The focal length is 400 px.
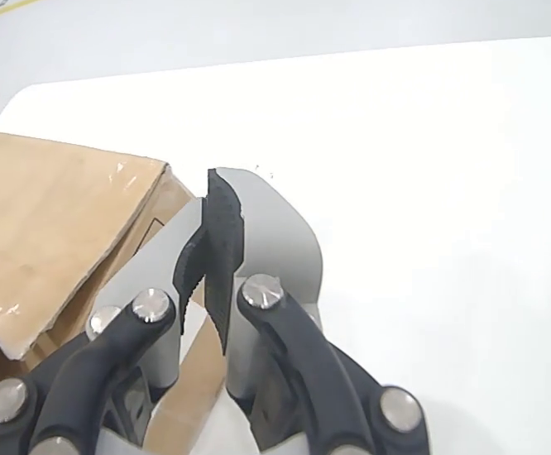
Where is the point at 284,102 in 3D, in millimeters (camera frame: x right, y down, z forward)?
(6, -131, 418)

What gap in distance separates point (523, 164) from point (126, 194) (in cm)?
27.8

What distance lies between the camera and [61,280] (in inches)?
7.62

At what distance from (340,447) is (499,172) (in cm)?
29.6

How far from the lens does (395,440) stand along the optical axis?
2.85 inches

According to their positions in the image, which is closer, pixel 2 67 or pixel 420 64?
pixel 420 64

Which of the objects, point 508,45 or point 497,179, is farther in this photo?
point 508,45

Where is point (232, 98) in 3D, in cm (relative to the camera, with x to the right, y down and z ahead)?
(-5.2, -15.0, 45.3)

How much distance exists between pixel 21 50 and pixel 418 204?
3000mm

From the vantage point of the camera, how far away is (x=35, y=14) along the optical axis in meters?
2.600

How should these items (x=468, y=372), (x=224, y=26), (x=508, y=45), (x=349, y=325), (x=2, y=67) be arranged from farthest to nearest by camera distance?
1. (x=2, y=67)
2. (x=224, y=26)
3. (x=508, y=45)
4. (x=349, y=325)
5. (x=468, y=372)

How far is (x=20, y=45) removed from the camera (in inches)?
95.75

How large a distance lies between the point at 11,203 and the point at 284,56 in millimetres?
1304

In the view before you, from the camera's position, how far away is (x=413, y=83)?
1.213ft

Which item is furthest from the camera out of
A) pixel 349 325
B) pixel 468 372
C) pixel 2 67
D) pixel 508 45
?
pixel 2 67

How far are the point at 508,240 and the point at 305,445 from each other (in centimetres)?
26.7

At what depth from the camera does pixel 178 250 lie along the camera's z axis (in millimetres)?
105

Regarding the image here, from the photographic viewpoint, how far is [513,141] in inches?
12.38

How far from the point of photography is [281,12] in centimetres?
151.0

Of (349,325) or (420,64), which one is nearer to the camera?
(349,325)

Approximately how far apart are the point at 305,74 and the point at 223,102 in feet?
0.326

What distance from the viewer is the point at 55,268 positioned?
0.652ft

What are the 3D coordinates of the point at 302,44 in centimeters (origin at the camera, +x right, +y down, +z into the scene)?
(8.8, -64.4, 138.6)
